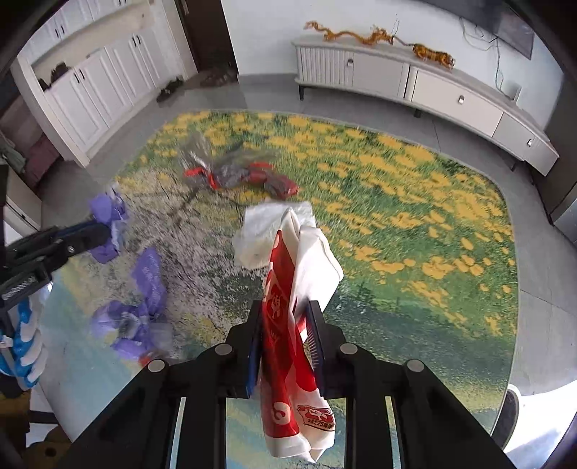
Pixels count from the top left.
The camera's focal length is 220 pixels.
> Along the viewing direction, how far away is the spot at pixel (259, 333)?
9.6 centimeters
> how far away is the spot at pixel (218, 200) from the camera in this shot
22.4 centimeters
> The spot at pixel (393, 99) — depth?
90.3 centimeters
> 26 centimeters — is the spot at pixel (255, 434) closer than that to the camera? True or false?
True
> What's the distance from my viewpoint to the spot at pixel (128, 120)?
153.1 centimeters
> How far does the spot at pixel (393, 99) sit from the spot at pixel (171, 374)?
137.9 centimeters
